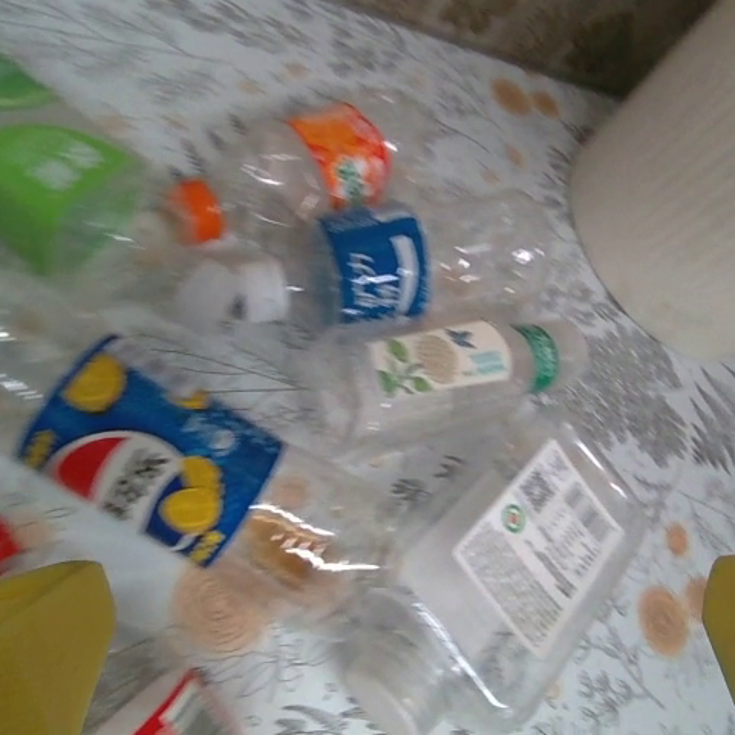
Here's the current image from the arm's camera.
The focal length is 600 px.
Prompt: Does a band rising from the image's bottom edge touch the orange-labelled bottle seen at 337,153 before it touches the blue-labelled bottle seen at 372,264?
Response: no

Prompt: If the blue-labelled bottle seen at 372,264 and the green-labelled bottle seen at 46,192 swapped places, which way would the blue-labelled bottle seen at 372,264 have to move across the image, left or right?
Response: left

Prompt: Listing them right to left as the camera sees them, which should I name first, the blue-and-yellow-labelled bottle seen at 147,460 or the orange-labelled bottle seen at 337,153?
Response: the orange-labelled bottle

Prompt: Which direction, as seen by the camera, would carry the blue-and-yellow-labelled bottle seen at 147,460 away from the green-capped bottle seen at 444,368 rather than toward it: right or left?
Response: left

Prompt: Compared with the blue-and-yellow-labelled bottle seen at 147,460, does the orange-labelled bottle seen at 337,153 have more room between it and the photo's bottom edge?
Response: yes

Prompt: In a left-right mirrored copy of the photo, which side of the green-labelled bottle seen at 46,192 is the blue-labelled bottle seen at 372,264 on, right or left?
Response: left

